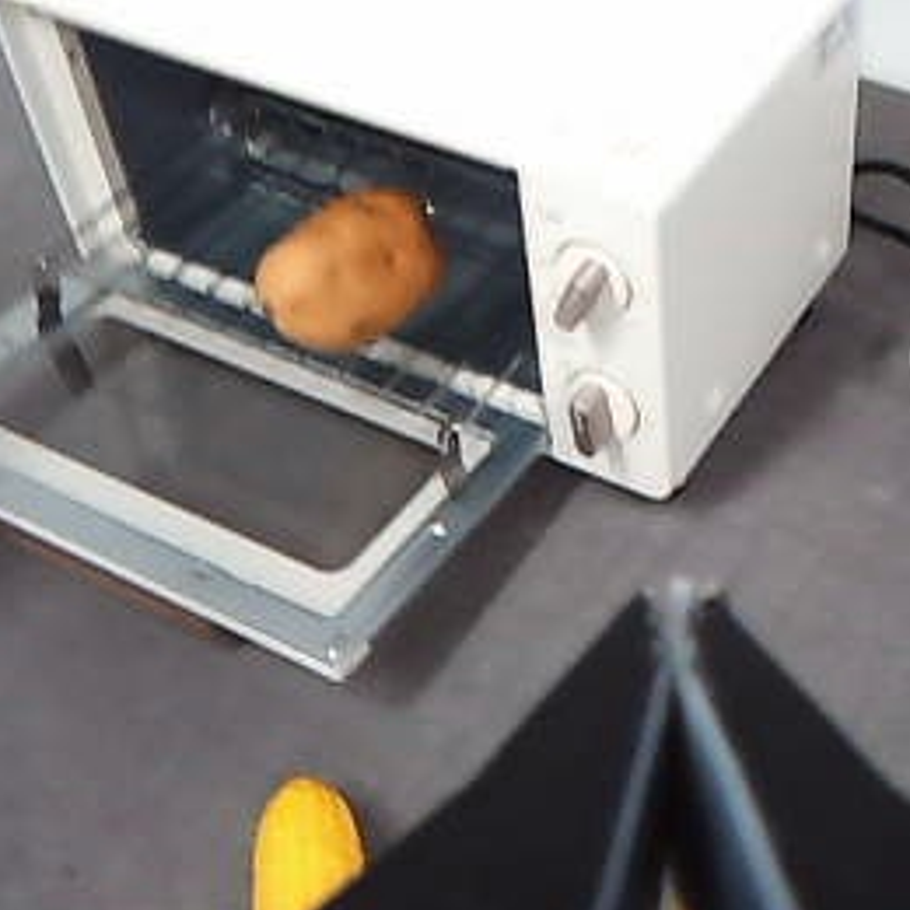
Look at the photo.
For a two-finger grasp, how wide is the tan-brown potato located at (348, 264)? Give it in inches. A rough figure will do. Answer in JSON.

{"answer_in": 3}

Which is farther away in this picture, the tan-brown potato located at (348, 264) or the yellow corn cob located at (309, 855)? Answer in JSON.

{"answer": "tan-brown potato"}

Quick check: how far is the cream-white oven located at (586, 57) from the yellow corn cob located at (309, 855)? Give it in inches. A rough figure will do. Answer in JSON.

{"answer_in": 13}

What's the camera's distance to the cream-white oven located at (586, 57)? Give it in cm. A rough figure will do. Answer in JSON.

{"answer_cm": 68}

